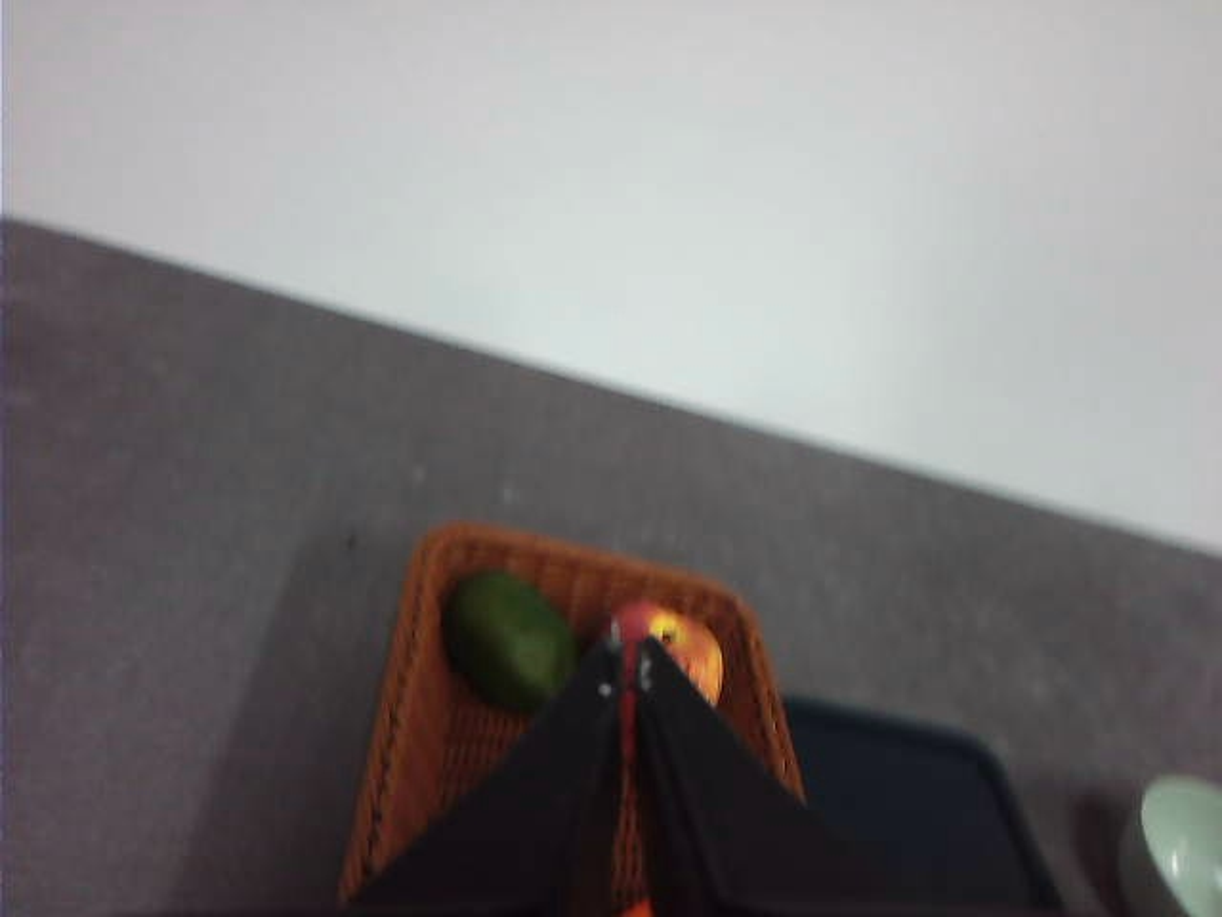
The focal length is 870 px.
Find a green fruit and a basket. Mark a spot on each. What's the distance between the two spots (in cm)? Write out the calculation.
Green fruit: at (510, 640), depth ≈ 42.5 cm
Basket: at (440, 740), depth ≈ 41.5 cm
Offset across the image ≈ 5.5 cm
Depth offset = 42.5 - 41.5 = 1.0 cm
Distance = sqrt(offset across the image^2 + depth offset^2) = sqrt(5.5^2 + 1.0^2) = 5.6 cm
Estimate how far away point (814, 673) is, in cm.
57.6
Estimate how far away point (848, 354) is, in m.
0.798
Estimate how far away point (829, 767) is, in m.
0.508
